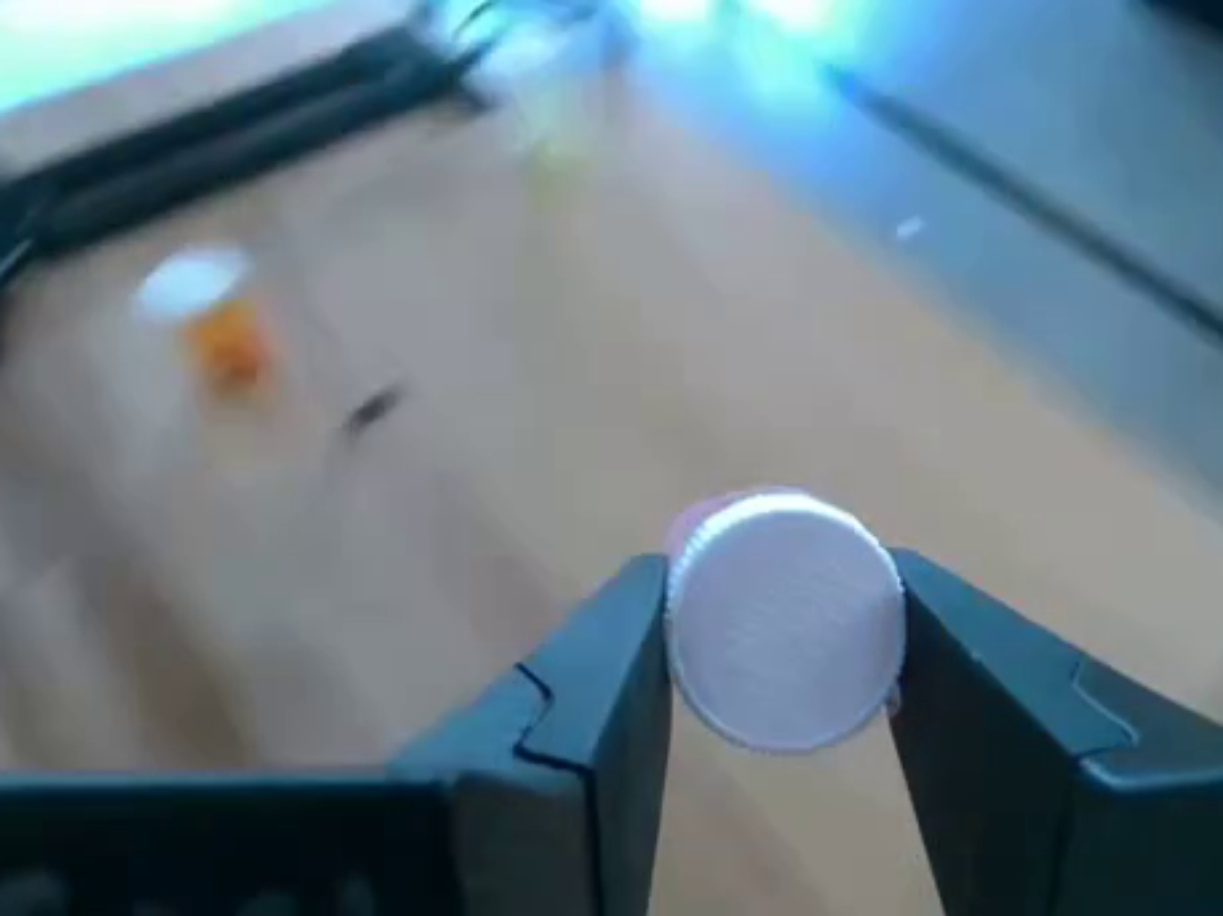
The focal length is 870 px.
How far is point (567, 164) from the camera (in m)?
0.631
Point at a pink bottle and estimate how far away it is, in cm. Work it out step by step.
Pixel: (783, 620)
Edges: (785, 490), (785, 751)
Size in pixels = 751 − 490 = 261 px
Actual size ≈ 2.8 cm
Distance = focal length × actual size / size in pixels = 870 × 2.8 / 261 = 9.3 cm
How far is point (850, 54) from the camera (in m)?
2.299
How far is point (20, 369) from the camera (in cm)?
50.6
